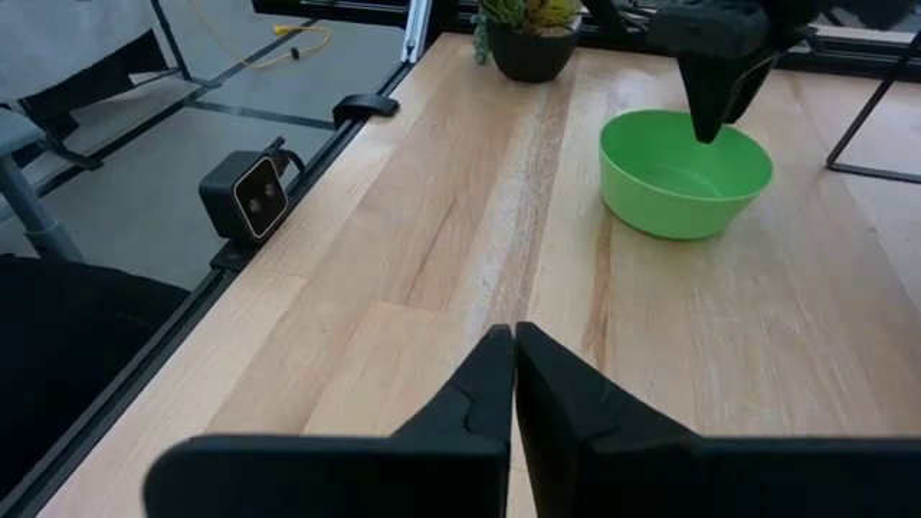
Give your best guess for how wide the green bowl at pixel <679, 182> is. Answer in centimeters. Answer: 10.6 cm
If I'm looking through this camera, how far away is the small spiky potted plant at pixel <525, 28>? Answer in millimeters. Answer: 445 mm
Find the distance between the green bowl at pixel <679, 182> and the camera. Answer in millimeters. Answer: 361 mm
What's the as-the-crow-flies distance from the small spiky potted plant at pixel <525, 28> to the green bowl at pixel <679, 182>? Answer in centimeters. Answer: 21.2 cm
